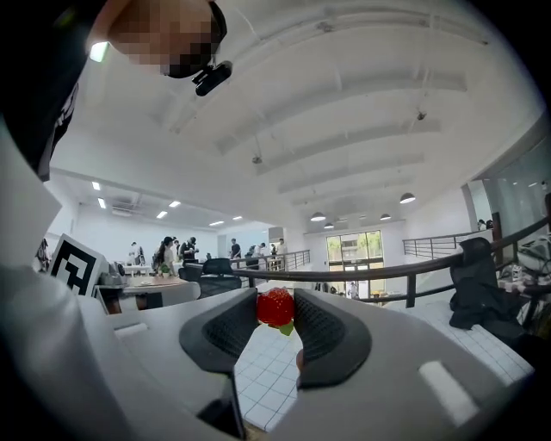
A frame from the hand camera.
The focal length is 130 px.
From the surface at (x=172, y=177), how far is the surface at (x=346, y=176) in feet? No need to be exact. 16
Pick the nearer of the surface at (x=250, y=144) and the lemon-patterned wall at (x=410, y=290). not found
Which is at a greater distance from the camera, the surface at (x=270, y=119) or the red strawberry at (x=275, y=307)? surface at (x=270, y=119)
